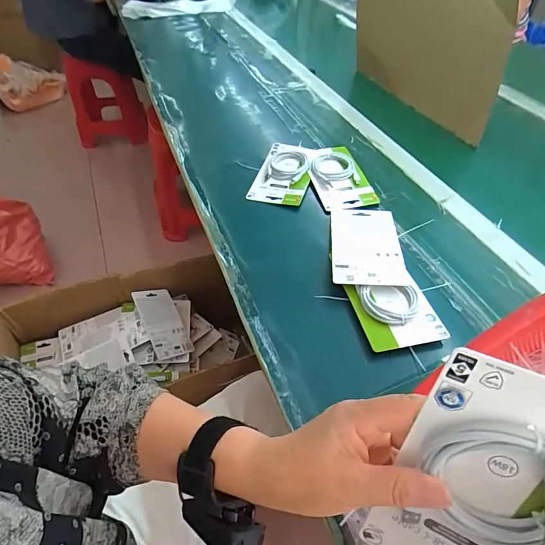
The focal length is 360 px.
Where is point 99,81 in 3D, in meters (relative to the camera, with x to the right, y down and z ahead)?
(-1.045, -1.157, 2.186)

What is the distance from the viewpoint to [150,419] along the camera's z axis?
299mm

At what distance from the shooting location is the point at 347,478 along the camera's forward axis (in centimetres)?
21.3

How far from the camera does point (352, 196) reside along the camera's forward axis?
64.3 centimetres

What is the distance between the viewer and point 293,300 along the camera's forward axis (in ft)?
1.645

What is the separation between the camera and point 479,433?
0.626 ft

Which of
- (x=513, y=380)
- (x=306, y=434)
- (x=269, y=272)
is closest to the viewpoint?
(x=513, y=380)

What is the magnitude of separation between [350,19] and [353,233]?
5.075 ft

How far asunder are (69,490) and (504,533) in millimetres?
302

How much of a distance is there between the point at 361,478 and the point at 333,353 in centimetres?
24.8

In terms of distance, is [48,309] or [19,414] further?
[48,309]

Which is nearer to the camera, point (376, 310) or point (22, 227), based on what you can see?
point (376, 310)

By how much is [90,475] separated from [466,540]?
0.293 m

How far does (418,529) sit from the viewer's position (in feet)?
0.792

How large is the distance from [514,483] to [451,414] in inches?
2.05

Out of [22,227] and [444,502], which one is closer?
[444,502]

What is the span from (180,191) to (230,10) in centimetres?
78.5

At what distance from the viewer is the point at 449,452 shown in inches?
7.93

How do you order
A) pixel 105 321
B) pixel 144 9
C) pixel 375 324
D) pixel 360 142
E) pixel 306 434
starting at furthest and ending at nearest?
pixel 144 9 → pixel 105 321 → pixel 360 142 → pixel 375 324 → pixel 306 434

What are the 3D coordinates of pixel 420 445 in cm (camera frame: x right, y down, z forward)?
(8.9, 10.4, 21.6)

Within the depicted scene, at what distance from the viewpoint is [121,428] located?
299 millimetres

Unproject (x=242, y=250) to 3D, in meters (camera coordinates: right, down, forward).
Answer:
(-0.047, -0.035, 0.570)

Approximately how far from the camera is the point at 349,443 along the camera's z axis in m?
0.224
